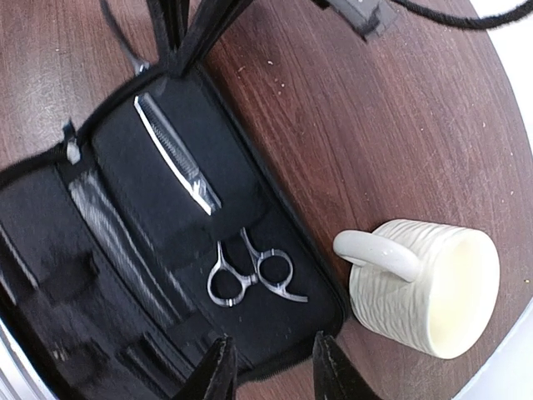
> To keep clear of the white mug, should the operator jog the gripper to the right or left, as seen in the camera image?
Left.
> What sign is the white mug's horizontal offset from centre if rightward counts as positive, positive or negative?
Positive.
